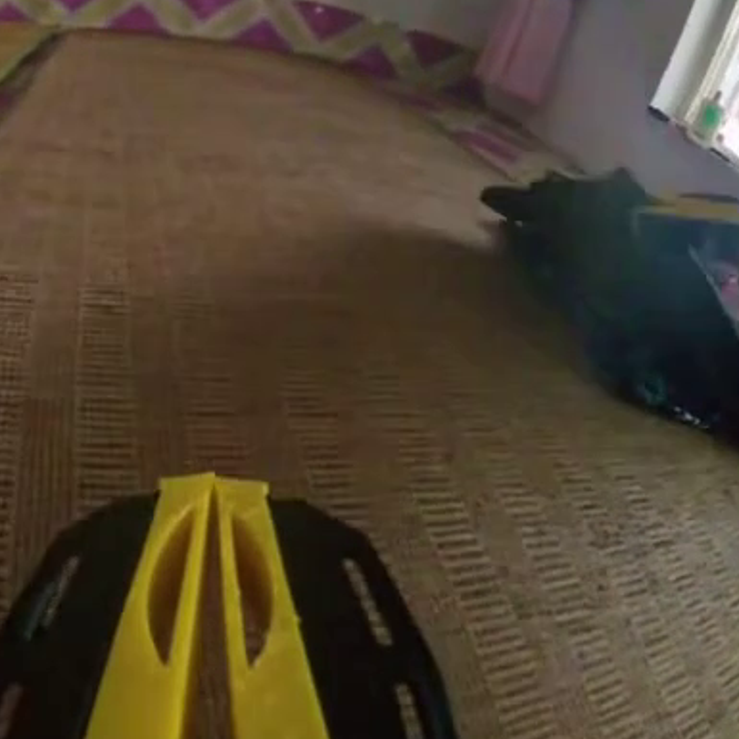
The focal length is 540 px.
how far away is pixel x=528, y=340 from the camera in this shot
a) 121 centimetres
b) 57 centimetres
b)
From where this photo was taken, how far away is pixel x=223, y=436?
a) 32 centimetres
b) 7 centimetres
c) 15 centimetres
a)
Estimate the camera's range to pixel x=175, y=429.
a) 7 centimetres
b) 11 centimetres
c) 31 centimetres
d) 19 centimetres
c)
does pixel x=198, y=459 sit further than 10 centimetres away from the lens
a) Yes
b) No
a)
